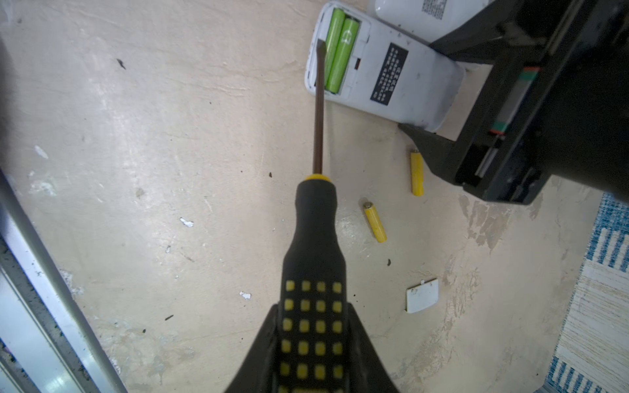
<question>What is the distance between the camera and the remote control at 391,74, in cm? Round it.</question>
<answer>Maybe 17 cm.</answer>
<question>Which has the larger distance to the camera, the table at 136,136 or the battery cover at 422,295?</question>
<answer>The battery cover.</answer>
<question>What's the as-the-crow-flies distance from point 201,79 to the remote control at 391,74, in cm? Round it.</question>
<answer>roughly 14 cm</answer>
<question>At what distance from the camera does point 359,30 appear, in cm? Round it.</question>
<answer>About 15 cm.</answer>
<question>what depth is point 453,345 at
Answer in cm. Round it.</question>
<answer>34 cm, roughly.</answer>
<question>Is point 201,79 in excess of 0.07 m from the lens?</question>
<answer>Yes</answer>
